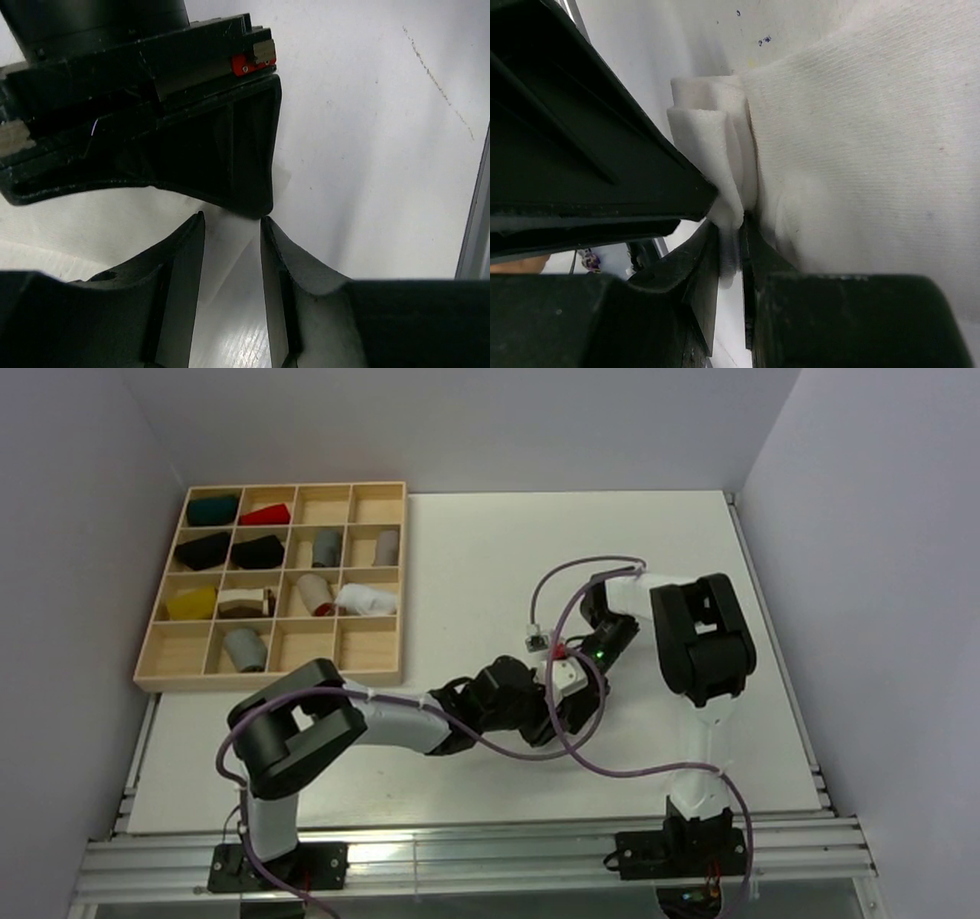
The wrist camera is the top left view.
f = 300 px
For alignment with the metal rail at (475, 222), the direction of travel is right.
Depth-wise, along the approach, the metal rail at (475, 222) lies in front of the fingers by 3 centimetres.
